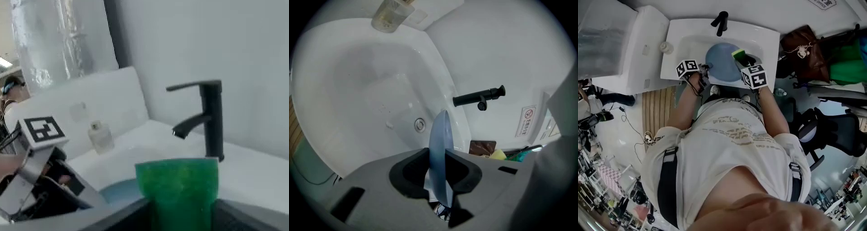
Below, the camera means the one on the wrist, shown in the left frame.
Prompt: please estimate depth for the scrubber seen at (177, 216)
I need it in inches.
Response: Approx. 3 in

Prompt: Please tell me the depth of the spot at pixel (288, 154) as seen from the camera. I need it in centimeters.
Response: Approx. 22 cm

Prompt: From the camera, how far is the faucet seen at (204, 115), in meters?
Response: Approx. 0.26 m

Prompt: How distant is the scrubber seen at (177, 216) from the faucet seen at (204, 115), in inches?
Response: Approx. 8 in

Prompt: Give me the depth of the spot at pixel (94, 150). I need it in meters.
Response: Approx. 0.52 m

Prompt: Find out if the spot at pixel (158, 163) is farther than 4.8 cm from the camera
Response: Yes

